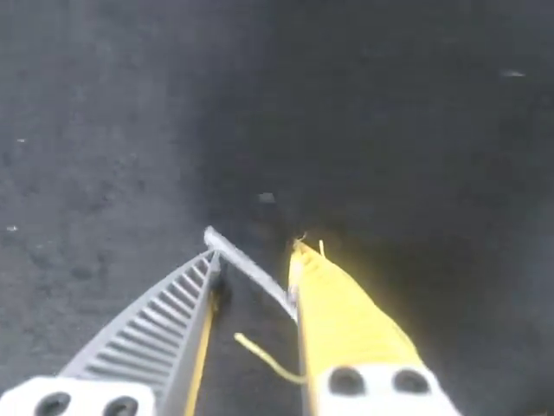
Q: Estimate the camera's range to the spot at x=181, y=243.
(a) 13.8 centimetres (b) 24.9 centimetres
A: (a)
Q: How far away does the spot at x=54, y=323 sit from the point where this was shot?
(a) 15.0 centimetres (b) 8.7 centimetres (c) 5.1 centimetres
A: (a)
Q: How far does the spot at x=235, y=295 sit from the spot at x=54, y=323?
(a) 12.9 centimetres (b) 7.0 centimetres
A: (b)
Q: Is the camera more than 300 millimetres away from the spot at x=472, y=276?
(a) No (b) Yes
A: (a)
